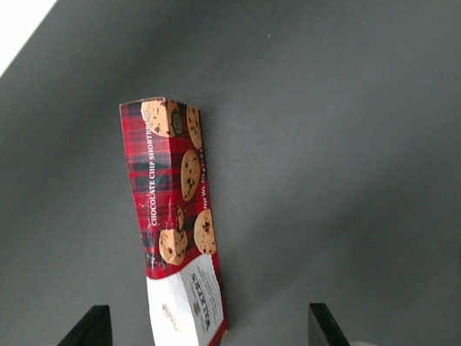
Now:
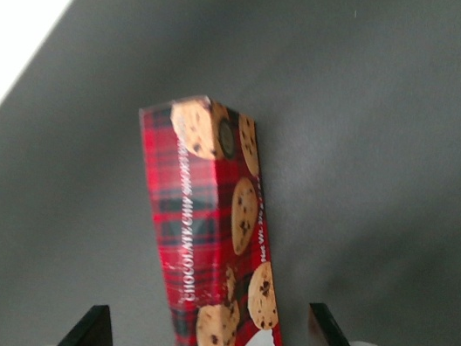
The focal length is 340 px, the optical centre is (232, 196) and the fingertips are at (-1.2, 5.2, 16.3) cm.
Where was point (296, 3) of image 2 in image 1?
[228, 24]
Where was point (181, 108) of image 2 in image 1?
[147, 104]
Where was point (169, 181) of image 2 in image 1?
[140, 151]
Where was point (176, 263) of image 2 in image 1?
[146, 202]
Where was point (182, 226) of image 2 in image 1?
[149, 180]
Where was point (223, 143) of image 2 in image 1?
[175, 127]
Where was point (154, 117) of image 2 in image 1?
[128, 109]
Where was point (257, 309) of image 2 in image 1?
[201, 240]
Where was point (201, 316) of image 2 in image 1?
[161, 235]
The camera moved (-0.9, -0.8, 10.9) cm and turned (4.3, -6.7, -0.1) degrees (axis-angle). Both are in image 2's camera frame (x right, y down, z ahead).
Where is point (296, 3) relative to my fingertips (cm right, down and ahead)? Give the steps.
Match in image 1: (228, 24)
Lens distortion: small
With the camera's turn undone = (228, 24) rotated by (-4.3, 6.7, 0.1) degrees = (268, 54)
Shift in y = 54 - 3 = 51 px
Pixels from centre = 54 - 196 = -142 px
Depth = (focal length * move down - pixels from centre * move ahead) / shift = (340 * (-0.8) - (-142) * 10.9) / 51 = (-272 - (-1547.8)) / 51 = 1275.8 / 51 = 25.0 cm
Right of the camera ≈ 4.8 cm
Down from the camera ≈ -14.3 cm
From the fingertips = (right, down, depth) - fingertips = (4.8, -14.3, 25.0) - (-1.2, 5.2, 16.3) = (6.0, -19.5, 8.7) cm
Would closing now pinch that exact spot? no
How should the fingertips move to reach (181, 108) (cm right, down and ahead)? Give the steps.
Match in image 1: (147, 104)
Lens distortion: small
With the camera's turn undone = (147, 104) rotated by (-4.3, 6.7, 0.1) degrees = (189, 132)
Shift in y = 132 - 108 = 24 px
Pixels from centre = 132 - 196 = -64 px
Depth = (focal length * move down - pixels from centre * move ahead) / shift = (340 * (-0.8) - (-64) * 10.9) / 24 = (-272 - (-697.6)) / 24 = 425.6 / 24 = 17.7 cm
Right of the camera = (x - centre x) * depth / focal length = (181 - 232) * 17.7 / 340 = -2.7 cm
Down from the camera = (y - centre y) * depth / focal length = (108 - 196) * 17.7 / 340 = -4.6 cm
From the fingertips = (right, down, depth) - fingertips = (-2.7, -4.6, 17.7) - (-1.2, 5.2, 16.3) = (-1.5, -9.8, 1.4) cm
Would closing now pinch that exact spot? no
